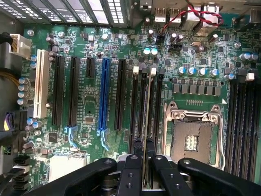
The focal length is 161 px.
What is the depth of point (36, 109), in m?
0.198
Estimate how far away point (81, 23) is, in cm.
20.6
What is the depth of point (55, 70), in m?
0.201
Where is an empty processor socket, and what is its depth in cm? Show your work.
Pixel: (191, 138)
Edges: (172, 140), (210, 144)
Size in the image = √((210 − 172)² + (144 − 140)²) = 38 px
Real size ≈ 4.8 cm
Depth = focal length × real size ÷ size in the image = 161 × 4.8 ÷ 38 = 20.3 cm
